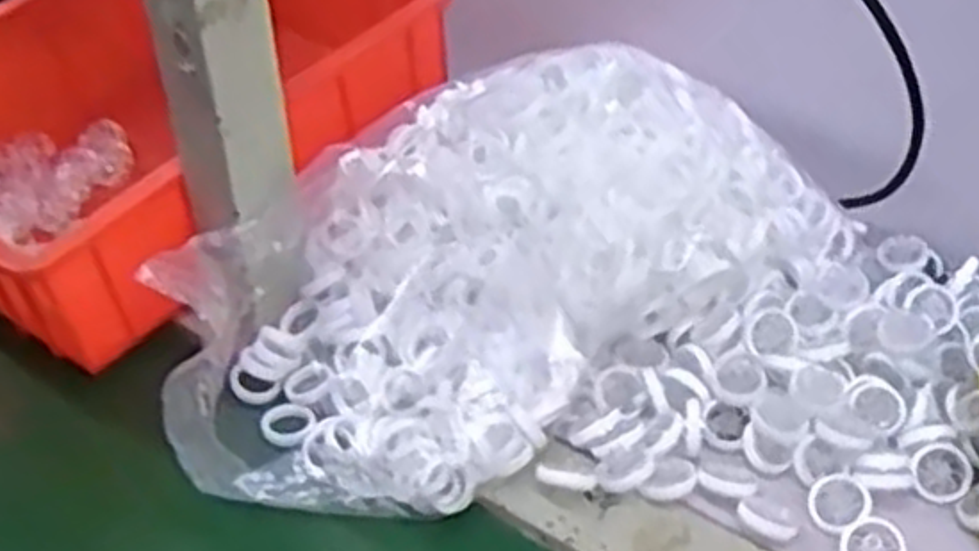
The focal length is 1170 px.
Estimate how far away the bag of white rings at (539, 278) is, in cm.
57.0
